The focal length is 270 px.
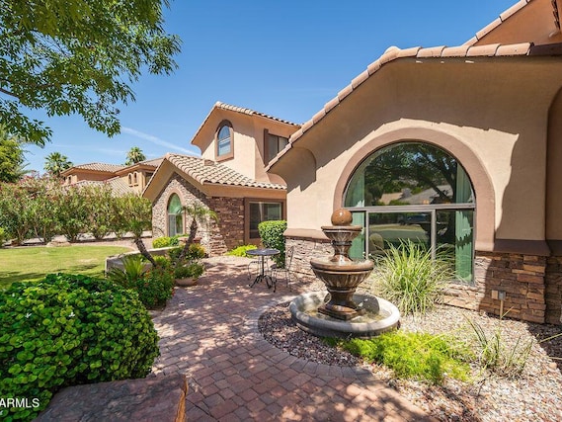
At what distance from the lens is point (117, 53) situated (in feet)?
23.4

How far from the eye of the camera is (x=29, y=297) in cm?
249

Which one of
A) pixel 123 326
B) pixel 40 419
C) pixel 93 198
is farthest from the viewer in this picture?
pixel 93 198

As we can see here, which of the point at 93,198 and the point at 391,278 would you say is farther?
the point at 93,198

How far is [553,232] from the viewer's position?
18.7 feet

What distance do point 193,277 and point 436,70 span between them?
9.19 m

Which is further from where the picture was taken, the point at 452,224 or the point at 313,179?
the point at 313,179

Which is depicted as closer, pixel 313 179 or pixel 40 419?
pixel 40 419

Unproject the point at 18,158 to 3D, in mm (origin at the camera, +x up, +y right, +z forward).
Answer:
(5960, -29873, 30231)

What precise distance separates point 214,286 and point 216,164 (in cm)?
1003

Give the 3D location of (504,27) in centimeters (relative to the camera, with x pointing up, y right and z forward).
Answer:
(531, 645, 772)

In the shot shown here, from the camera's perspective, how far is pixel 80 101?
7.00 meters

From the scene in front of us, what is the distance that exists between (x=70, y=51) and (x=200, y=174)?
737 cm

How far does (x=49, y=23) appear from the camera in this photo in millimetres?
4268

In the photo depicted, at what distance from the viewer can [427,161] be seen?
290 inches

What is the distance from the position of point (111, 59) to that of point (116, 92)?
802 mm

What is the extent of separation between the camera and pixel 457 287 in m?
6.69

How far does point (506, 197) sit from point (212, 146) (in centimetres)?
1583

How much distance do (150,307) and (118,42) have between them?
22.8ft

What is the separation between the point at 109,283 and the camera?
11.4ft

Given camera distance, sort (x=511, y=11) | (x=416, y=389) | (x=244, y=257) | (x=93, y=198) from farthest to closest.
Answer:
(x=93, y=198)
(x=244, y=257)
(x=511, y=11)
(x=416, y=389)

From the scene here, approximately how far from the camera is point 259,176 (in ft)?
51.2

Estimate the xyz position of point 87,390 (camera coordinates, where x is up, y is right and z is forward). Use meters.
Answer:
(-1.55, -1.67, 2.29)
